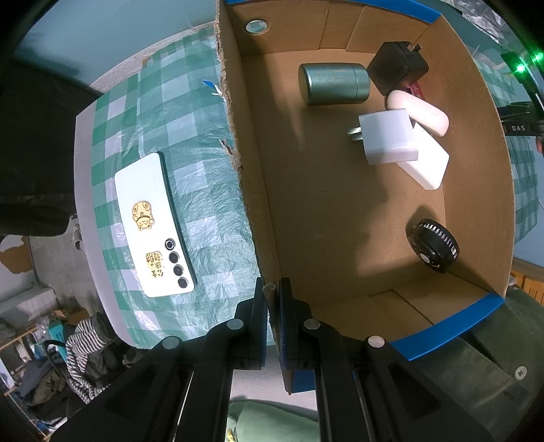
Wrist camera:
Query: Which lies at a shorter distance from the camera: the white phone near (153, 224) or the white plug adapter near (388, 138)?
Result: the white plug adapter
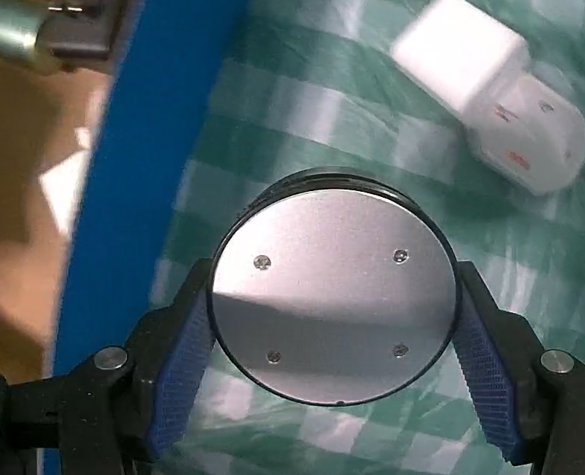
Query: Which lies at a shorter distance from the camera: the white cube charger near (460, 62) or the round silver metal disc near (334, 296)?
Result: the round silver metal disc
